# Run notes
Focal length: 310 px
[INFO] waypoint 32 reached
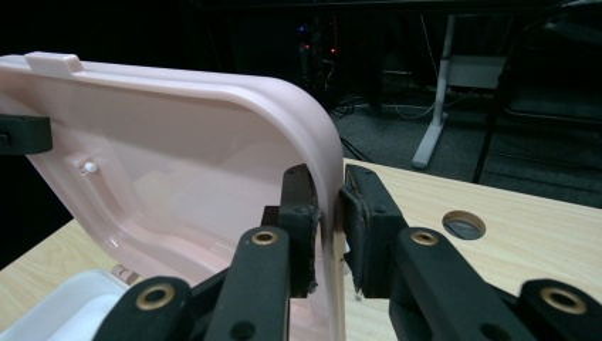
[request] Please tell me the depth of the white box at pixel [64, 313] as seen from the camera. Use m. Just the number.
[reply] 0.227
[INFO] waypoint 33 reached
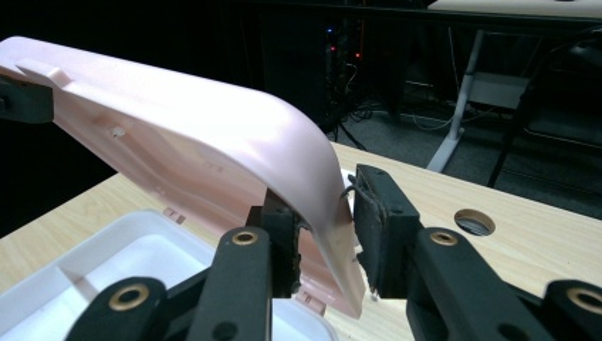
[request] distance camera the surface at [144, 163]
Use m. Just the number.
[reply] 0.198
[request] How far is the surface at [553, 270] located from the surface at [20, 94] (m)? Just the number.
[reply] 0.497
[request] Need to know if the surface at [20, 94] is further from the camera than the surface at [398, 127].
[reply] no
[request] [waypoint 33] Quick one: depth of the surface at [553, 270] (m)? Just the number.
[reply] 0.348
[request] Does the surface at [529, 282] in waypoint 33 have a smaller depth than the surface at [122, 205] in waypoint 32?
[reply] no
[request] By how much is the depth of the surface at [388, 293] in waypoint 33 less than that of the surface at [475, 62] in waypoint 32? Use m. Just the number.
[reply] 1.324
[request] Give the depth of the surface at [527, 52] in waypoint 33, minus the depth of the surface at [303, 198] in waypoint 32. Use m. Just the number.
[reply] 1.340
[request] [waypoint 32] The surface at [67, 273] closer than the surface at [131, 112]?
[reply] no
